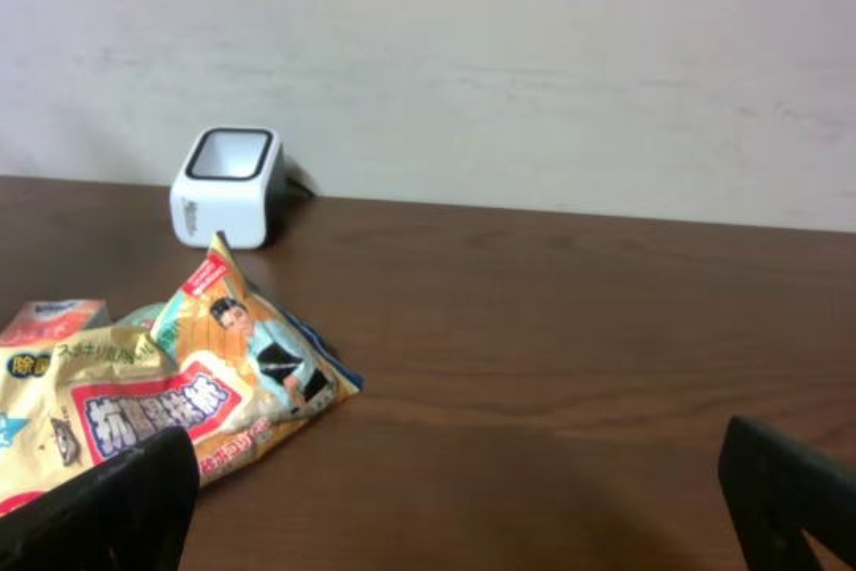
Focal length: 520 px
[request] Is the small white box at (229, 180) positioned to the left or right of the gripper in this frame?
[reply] left
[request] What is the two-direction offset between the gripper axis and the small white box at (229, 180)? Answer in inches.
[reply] left: 8.1 inches, then down: 1.5 inches
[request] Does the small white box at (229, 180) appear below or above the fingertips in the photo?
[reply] above
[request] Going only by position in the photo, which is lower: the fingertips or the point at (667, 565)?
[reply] the point at (667, 565)
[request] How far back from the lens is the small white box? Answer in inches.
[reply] approx. 18.6 inches
